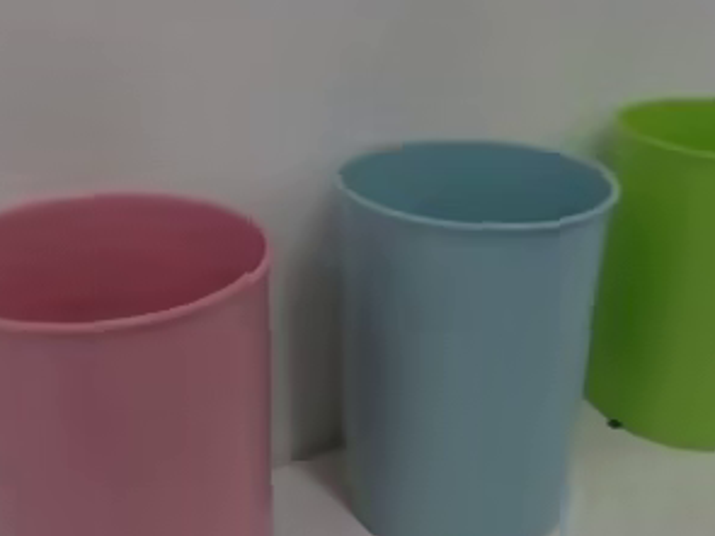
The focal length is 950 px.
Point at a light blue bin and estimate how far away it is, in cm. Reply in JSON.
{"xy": [468, 306], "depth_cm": 51.2}
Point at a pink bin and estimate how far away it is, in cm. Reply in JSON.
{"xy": [112, 403], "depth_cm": 40.6}
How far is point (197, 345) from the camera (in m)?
0.410
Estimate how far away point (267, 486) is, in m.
0.510
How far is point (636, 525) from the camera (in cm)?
62.8
